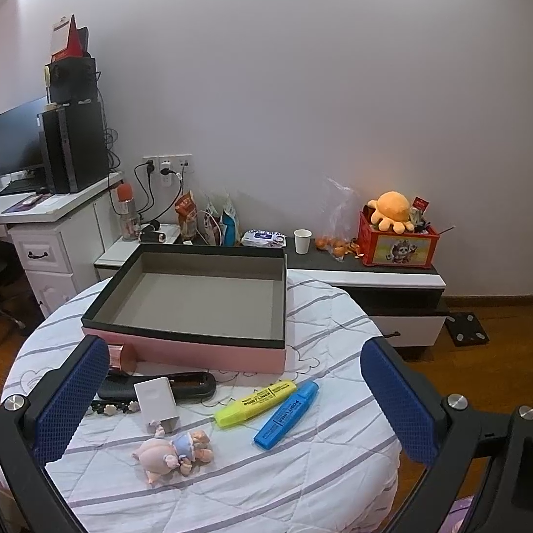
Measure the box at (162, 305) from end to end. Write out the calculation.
True size ≈ 30.1 cm
Edges: (92, 302), (285, 311)
Size in pixels = √((285 − 92)² + (311 − 302)²) = 193 px
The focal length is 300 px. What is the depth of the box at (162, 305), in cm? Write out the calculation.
Distance = focal length × true size ÷ size in pixels = 300 × 30.1 ÷ 193 = 46.8 cm
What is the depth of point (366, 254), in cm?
116.5
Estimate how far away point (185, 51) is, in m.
1.083
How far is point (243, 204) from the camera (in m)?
1.365
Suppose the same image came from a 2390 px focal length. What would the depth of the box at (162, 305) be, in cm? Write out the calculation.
Distance = focal length × true size ÷ size in pixels = 2390 × 30.1 ÷ 193 = 372.7 cm
